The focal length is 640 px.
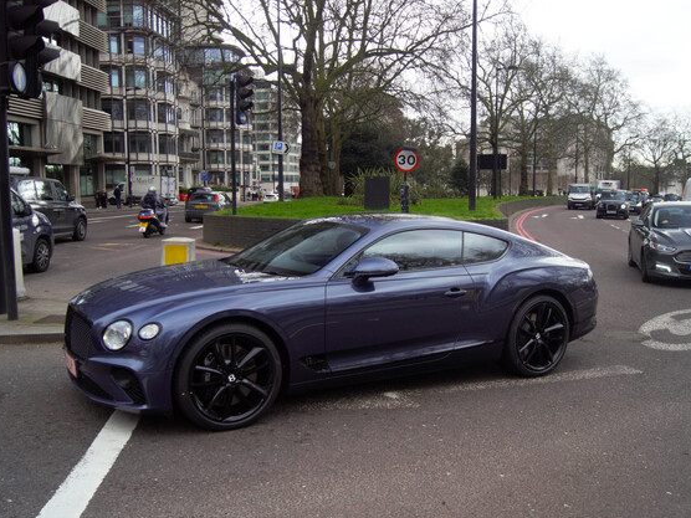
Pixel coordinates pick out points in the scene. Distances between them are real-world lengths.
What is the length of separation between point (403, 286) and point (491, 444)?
1.35 meters

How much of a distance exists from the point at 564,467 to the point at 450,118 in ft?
75.9

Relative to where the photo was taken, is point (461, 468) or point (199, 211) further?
point (199, 211)

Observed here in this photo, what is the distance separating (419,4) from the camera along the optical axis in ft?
75.1

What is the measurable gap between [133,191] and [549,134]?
1643 inches

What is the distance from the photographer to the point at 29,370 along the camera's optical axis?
18.2 ft

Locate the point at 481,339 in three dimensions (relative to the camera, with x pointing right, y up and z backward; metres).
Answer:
(1.12, -0.67, -5.27)

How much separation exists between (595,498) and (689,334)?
4821 millimetres

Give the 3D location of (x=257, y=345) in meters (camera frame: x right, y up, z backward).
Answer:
(-0.59, -0.58, -4.28)

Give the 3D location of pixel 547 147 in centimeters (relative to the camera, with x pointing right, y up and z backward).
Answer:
(2101, 1163, -6651)

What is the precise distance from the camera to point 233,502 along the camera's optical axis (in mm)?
3244

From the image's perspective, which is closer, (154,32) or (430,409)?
(430,409)

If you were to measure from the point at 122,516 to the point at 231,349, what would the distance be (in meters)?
1.34

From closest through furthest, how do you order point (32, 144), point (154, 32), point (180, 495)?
point (180, 495) → point (154, 32) → point (32, 144)

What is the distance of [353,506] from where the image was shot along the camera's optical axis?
3235 millimetres

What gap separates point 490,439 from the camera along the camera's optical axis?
4.18 meters

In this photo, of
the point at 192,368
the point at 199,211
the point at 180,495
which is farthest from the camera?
the point at 199,211

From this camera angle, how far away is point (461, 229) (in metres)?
5.50

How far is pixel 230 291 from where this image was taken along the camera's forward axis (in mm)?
4318

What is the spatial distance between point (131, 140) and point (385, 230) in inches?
2872

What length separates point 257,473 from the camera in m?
3.58

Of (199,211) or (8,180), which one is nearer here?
(8,180)

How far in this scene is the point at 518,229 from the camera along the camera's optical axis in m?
26.5
